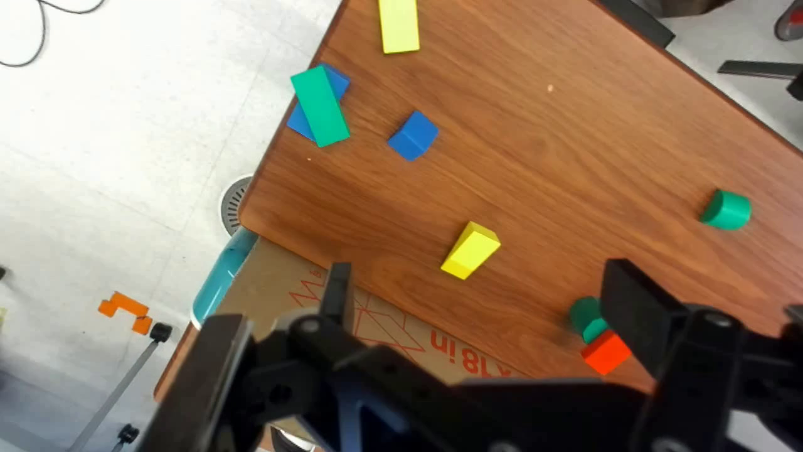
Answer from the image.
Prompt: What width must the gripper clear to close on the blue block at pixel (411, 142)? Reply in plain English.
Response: Best guess: 40mm.

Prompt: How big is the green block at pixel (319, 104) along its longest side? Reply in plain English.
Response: 58mm, roughly.

